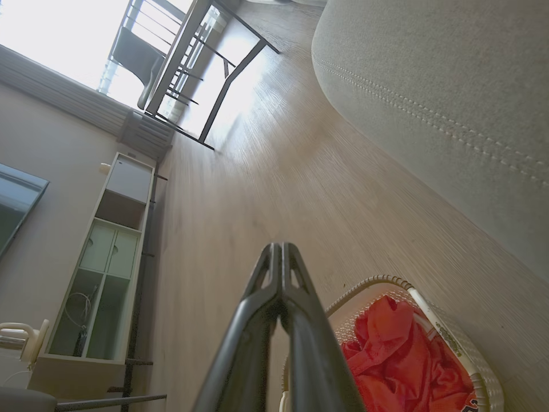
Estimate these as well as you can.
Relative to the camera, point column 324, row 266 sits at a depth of 28.1in.
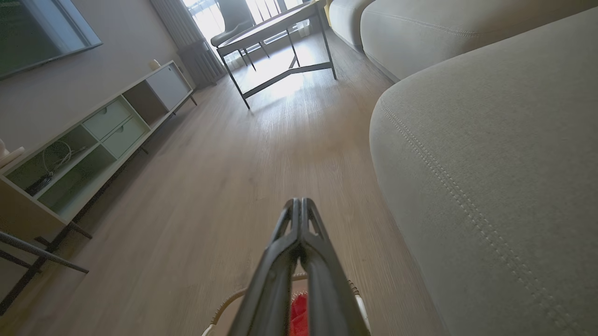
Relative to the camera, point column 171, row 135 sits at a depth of 84.6in.
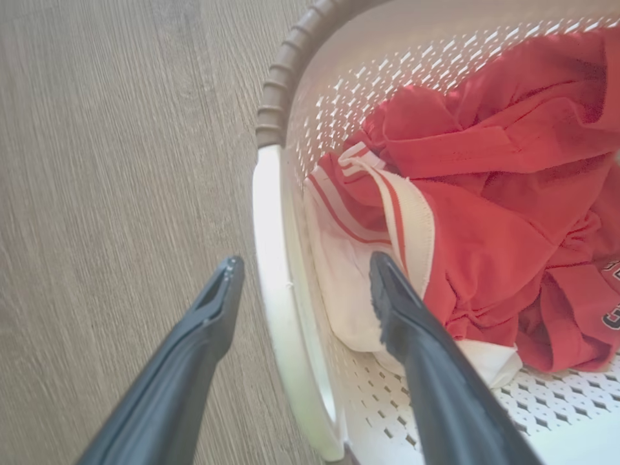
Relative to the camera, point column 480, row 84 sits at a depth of 7.6in.
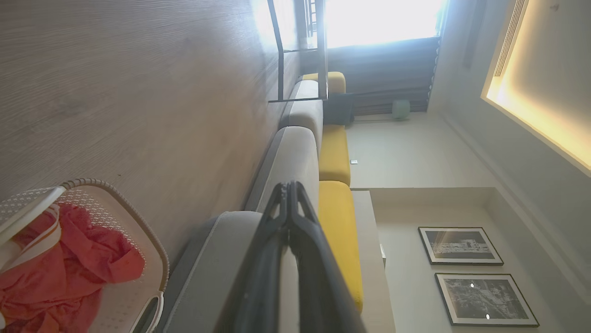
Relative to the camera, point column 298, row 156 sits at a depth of 59.3in.
